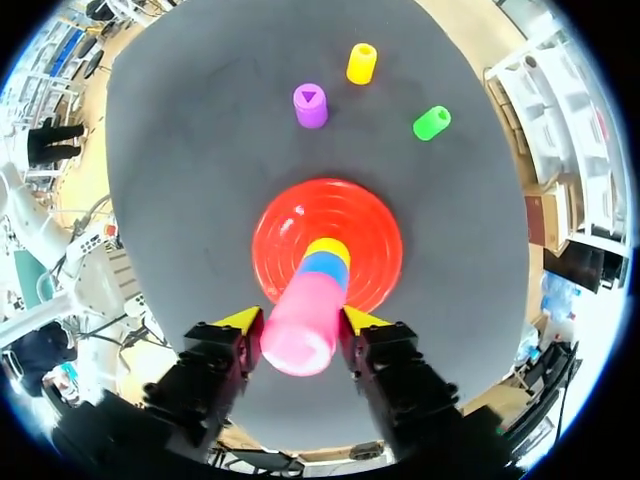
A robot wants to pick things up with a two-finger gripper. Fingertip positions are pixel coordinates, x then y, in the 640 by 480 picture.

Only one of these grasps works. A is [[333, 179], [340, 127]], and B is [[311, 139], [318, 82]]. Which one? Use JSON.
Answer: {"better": "B", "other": "misses"}

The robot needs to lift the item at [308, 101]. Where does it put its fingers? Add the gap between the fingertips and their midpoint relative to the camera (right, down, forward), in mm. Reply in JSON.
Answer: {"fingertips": [[287, 113], [335, 105]], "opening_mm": 53, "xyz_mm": [4, -135, 202]}

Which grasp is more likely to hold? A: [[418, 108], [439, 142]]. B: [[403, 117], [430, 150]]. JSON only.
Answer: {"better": "A", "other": "slips"}

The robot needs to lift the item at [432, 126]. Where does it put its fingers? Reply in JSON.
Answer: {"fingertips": [[416, 108], [441, 141]]}

